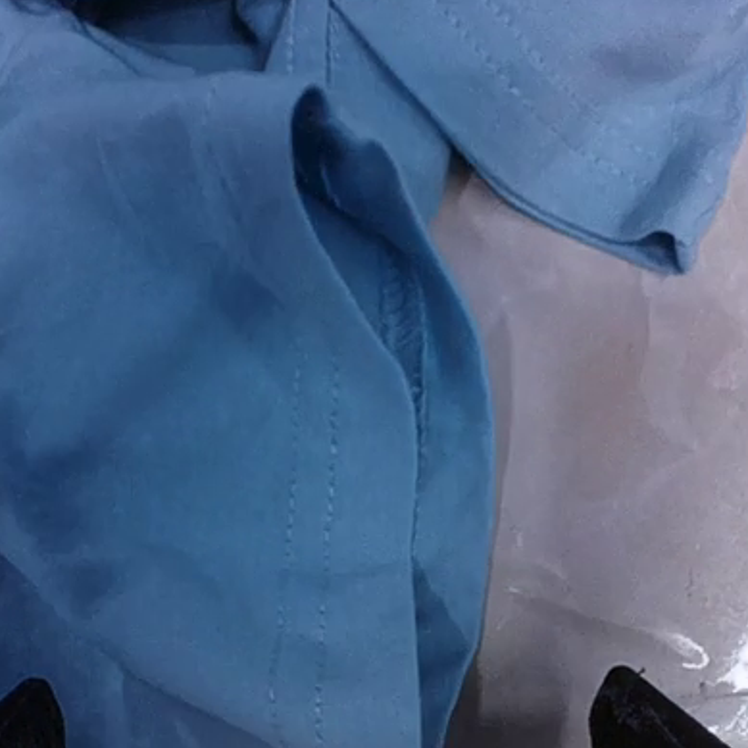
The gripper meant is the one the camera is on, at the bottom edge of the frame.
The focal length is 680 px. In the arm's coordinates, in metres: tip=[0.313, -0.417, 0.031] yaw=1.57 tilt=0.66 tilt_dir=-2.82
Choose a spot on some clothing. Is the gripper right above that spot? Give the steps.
Clothing: pixel (133, 435)
Spot straight below the gripper: (334, 704)
Offset right in the picture ≈ -0.034 m
Offset up in the picture ≈ 0.045 m
Picture right, in the arm's axes = (cos(yaw), sin(yaw)) = (cos(1.57), sin(1.57)) = (0.001, 1.000)
Picture up, in the arm's axes = (-sin(yaw), cos(yaw)) = (-1.000, 0.001)
Move = offset right × picture right + offset up × picture up = -0.034 × (0.001, 1.000) + 0.045 × (-1.000, 0.001) = (-0.045, -0.034) m
Goal = tip + move = (0.313, -0.417) + (-0.045, -0.034) = (0.268, -0.451) m
Distance to move = √((-0.045)² + (-0.034)²) = 0.056 m
Lined up (within 0.02 m)? 0.056 ≥ 0.02, so no
